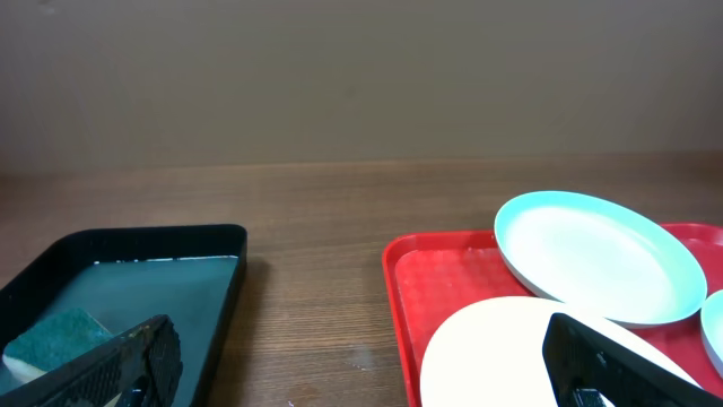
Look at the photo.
The arm's lateral step to align the jaws with the black tray near (104, 265) is 10.6 inches to the left.
Seen from the gripper's frame, the fingertips reach the smeared white plate near (482, 363) by moving 3.6 inches to the right, 6.2 inches down and 4.9 inches forward.
The TCP must translate sideways to align with the sponge near (69, 332), by 8.4 inches to the left.
